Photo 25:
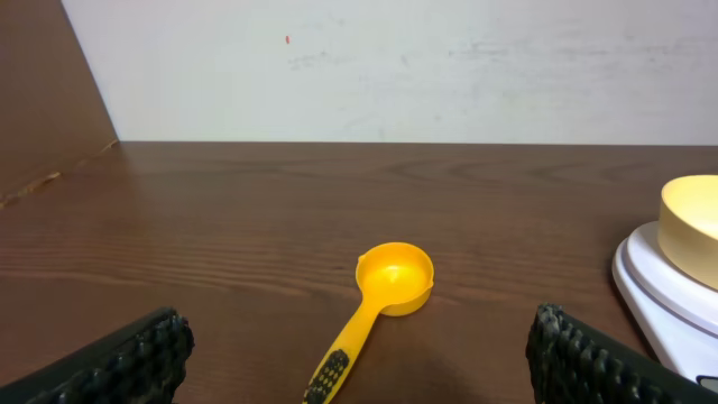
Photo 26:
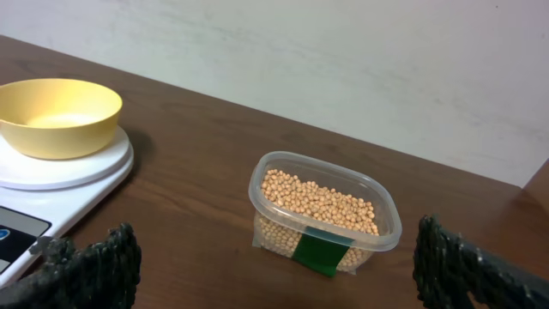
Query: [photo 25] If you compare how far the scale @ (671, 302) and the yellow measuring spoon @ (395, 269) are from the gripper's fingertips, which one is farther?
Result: the scale
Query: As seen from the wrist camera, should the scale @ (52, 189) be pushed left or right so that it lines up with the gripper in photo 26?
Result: right
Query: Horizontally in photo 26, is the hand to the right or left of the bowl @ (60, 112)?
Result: right
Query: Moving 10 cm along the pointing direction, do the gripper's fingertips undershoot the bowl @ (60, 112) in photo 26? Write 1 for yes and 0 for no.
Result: 1
